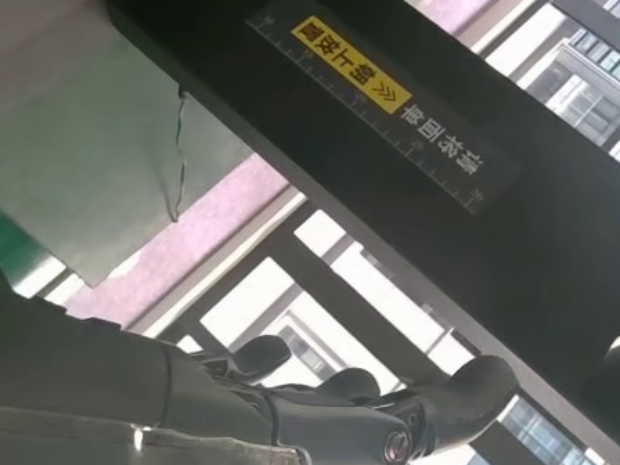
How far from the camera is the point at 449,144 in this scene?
361 mm

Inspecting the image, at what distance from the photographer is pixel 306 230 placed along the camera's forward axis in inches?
112.36

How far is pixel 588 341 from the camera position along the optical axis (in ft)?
1.032

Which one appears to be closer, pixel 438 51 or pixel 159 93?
pixel 438 51

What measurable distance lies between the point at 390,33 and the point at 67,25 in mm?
221

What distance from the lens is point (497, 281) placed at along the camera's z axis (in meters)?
0.328

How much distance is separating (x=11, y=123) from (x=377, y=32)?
10.89 inches

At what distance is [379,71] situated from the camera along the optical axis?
38.2 cm

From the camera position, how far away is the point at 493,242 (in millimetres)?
336

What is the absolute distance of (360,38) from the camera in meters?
0.392

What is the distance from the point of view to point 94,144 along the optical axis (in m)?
0.545

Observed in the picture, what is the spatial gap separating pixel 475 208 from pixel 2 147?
356 millimetres

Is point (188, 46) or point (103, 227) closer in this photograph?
point (188, 46)

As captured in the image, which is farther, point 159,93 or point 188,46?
point 159,93

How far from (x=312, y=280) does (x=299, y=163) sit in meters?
2.421

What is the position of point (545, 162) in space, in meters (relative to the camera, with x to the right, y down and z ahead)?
(0.144, -0.043, 0.353)

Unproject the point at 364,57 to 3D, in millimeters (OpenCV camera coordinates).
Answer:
(36, -114, 386)

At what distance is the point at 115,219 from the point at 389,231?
0.422 metres

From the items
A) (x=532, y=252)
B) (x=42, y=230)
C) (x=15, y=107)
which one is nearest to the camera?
(x=532, y=252)

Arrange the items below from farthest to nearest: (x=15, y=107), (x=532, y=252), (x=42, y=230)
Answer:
1. (x=42, y=230)
2. (x=15, y=107)
3. (x=532, y=252)

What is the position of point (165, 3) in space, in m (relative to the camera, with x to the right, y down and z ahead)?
(-0.096, -0.153, 0.406)

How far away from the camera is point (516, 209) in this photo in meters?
0.343

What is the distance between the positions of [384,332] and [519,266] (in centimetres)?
238.7
